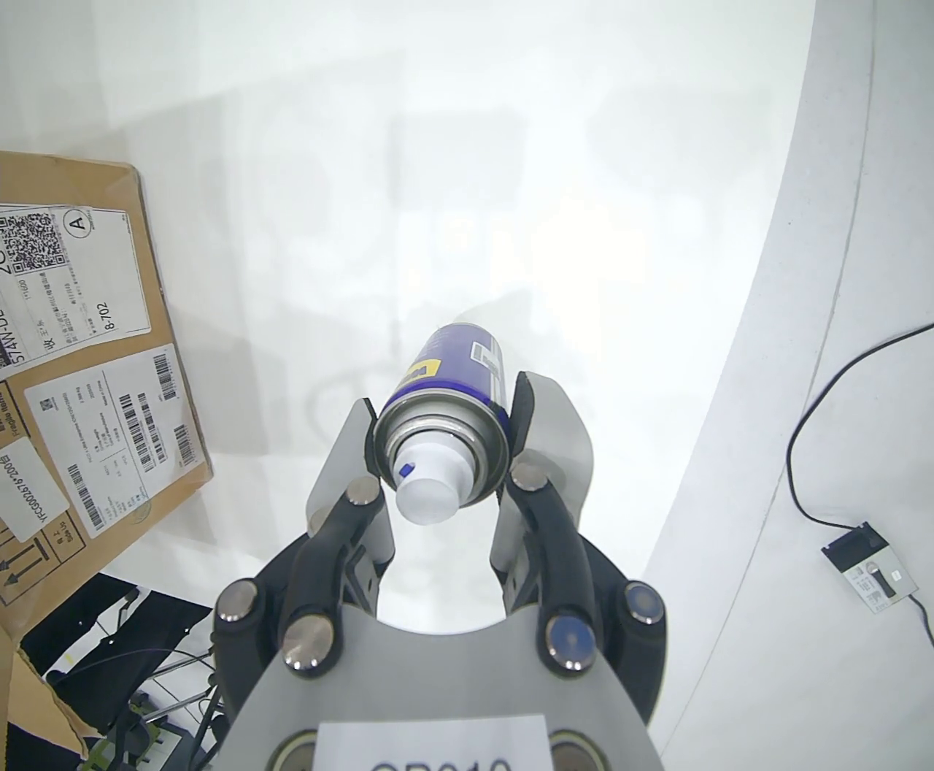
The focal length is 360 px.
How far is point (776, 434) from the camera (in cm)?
78.9
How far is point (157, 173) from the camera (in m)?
0.20
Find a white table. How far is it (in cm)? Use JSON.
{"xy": [511, 182], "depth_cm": 17.3}
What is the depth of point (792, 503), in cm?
84.1
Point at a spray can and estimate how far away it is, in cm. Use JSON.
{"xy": [457, 364], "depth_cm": 11.9}
